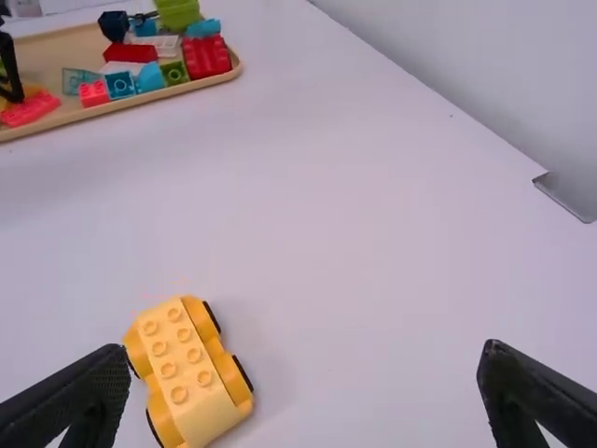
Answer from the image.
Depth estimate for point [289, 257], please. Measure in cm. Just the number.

31.3

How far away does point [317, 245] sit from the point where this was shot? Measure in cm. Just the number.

32.0

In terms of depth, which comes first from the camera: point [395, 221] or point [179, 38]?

point [395, 221]

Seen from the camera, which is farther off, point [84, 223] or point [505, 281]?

point [84, 223]

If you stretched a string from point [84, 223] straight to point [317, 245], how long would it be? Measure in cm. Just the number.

21.9

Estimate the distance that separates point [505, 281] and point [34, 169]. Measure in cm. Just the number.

47.3

